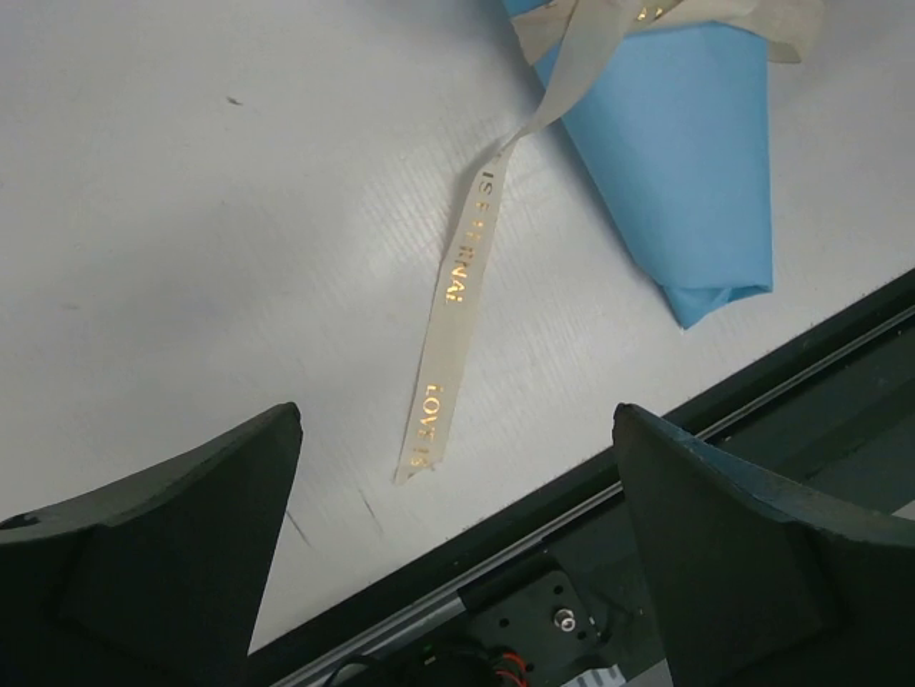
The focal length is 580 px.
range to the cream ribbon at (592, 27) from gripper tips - 203 millimetres
